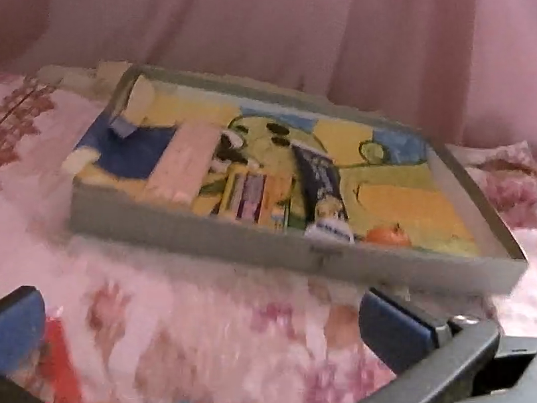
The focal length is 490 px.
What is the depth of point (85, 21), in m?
0.589
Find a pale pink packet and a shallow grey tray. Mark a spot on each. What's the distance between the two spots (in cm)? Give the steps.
Pale pink packet: at (183, 166), depth ≈ 35.8 cm
Shallow grey tray: at (266, 253), depth ≈ 31.6 cm
Gap across the image ≈ 7.9 cm
Depth gap = 35.8 − 31.6 = 4.2 cm
Total distance = √(gap across the image² + depth gap²) = √(7.9² + 4.2²) = 8.9 cm
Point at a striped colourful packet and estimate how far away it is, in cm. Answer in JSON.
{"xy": [253, 200], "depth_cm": 36.9}
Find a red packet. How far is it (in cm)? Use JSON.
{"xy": [60, 366], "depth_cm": 24.4}
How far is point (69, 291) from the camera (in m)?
0.272
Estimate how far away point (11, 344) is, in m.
0.111
